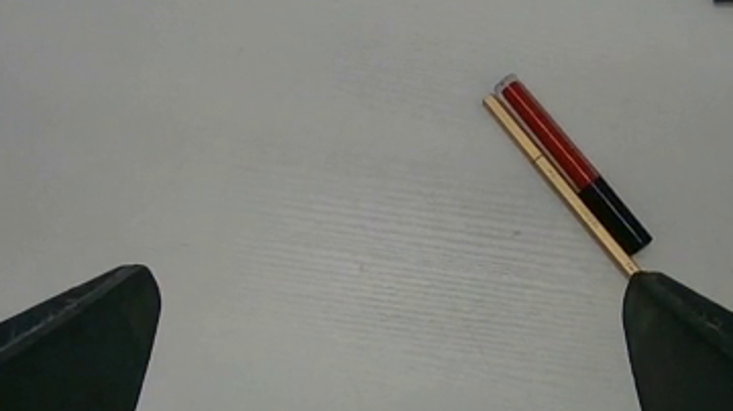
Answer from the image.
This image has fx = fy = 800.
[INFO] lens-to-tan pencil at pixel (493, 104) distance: 38.6 cm
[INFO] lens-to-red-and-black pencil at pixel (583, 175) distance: 37.1 cm
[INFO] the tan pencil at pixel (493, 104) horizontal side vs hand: right
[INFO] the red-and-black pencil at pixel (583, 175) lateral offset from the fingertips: 8.1 cm to the right
